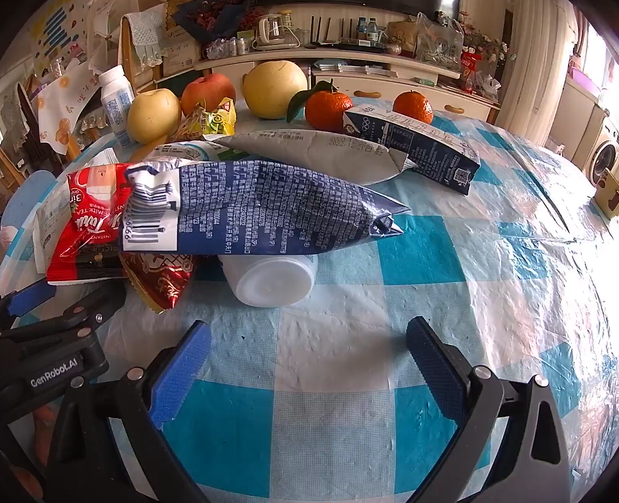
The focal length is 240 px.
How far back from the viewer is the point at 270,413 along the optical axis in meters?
0.090

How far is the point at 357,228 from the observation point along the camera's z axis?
9.8cm

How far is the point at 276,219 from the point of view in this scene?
91 mm

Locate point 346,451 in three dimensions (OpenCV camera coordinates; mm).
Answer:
(17, 88, 79)

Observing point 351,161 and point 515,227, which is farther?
point 515,227

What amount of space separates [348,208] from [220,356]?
0.091 metres

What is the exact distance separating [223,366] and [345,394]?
0.195 ft

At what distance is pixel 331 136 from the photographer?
0.132 m

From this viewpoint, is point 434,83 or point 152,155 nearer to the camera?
point 152,155

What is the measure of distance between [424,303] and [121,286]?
185 mm

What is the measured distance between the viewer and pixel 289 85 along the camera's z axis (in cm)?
22.8

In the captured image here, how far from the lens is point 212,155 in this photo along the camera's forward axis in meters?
0.157

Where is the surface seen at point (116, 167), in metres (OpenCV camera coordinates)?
(-0.160, -0.071, 0.145)

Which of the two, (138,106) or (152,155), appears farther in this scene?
(138,106)

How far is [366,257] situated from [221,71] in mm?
1337

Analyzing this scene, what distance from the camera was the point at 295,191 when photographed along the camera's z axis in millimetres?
88

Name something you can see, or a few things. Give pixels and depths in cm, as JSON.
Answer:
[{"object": "flattened navy carton", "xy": [427, 146], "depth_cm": 17.3}]

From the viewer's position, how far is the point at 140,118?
0.214 m
